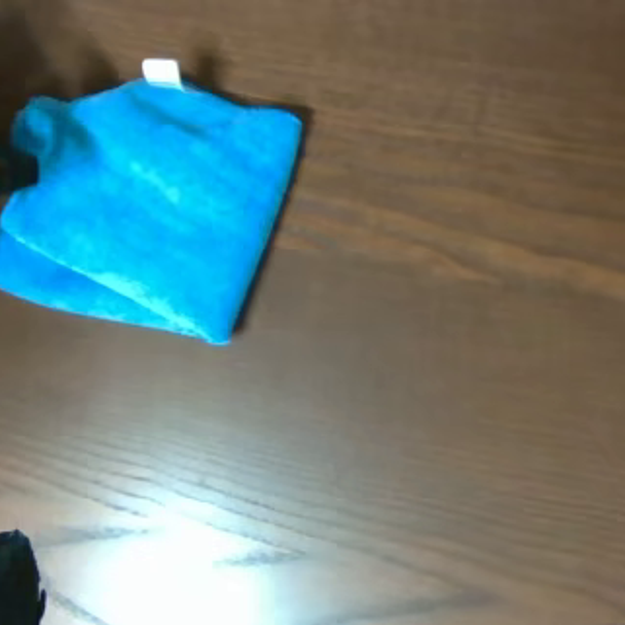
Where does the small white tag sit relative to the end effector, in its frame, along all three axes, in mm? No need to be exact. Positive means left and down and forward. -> [103, -65, 339]
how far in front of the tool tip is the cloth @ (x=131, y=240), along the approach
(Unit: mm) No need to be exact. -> 286
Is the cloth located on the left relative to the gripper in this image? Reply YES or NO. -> YES
